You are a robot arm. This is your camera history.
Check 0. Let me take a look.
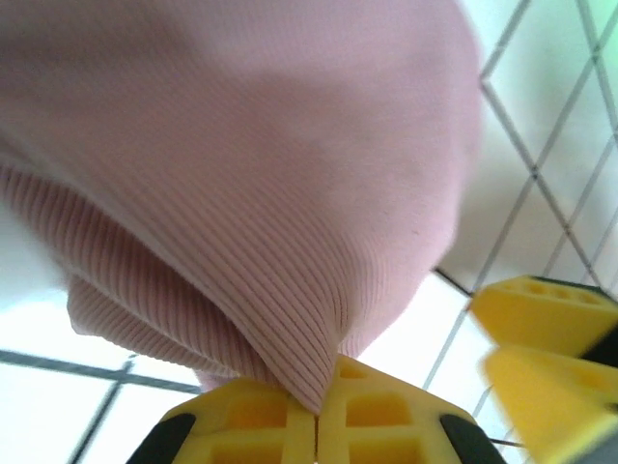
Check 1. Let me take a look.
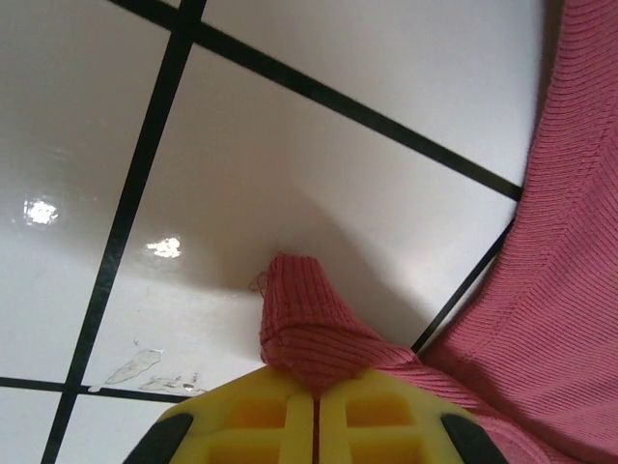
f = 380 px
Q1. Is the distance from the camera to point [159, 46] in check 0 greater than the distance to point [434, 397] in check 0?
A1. yes

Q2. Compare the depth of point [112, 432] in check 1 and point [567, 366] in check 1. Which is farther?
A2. point [567, 366] in check 1

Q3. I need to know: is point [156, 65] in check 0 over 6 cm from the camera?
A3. yes

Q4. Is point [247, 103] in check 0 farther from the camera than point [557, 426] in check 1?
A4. no

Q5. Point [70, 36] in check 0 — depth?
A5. approx. 9.9 cm

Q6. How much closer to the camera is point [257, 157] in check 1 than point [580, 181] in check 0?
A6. 23.9 cm

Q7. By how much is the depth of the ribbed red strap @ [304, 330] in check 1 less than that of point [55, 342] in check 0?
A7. 3.7 cm

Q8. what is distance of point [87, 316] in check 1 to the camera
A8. approx. 9.5 cm

